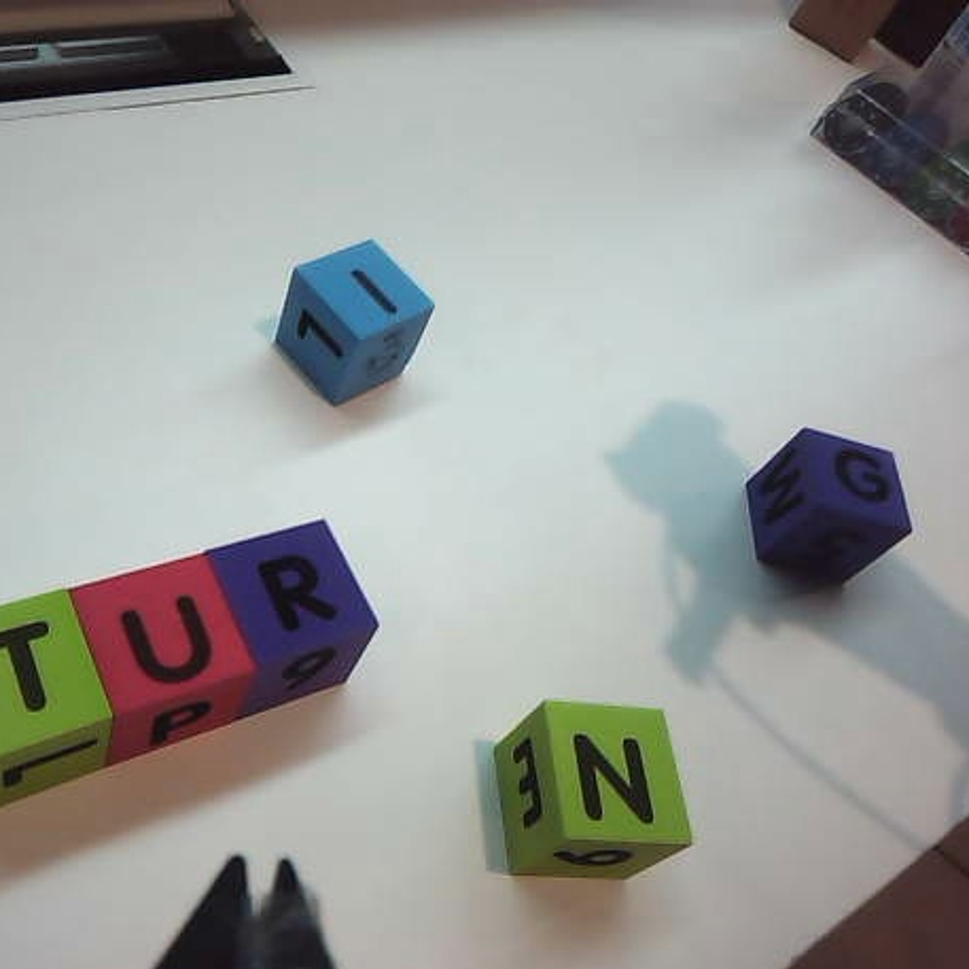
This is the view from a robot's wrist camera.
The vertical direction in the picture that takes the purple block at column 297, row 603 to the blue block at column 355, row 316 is up.
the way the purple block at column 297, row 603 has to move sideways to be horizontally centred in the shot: right.
